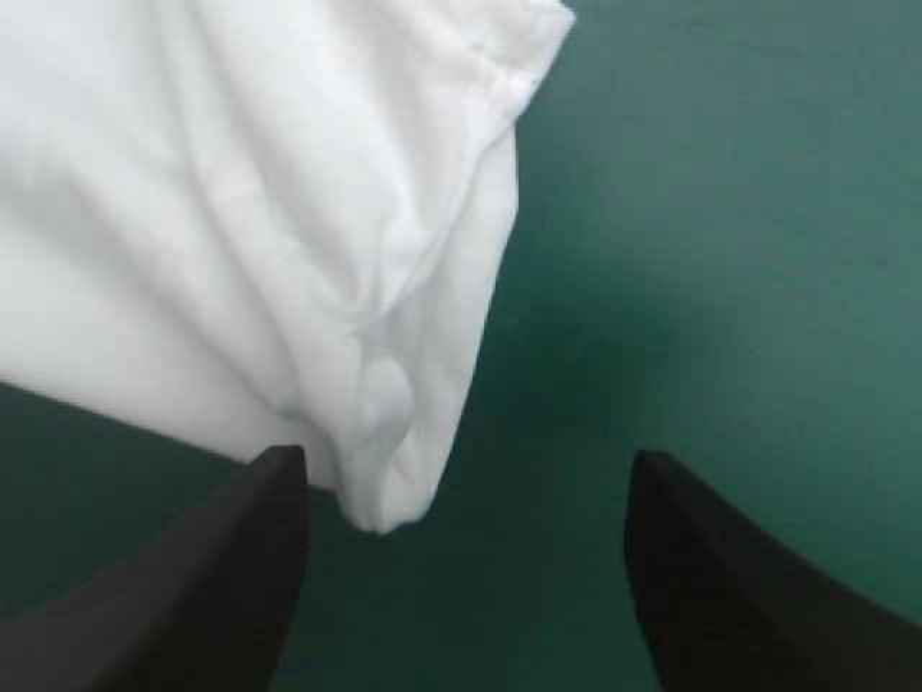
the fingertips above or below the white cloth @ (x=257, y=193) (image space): below
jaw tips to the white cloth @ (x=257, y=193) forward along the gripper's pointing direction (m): 0.037
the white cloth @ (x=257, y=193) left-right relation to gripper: left
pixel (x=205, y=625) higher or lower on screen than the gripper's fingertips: lower
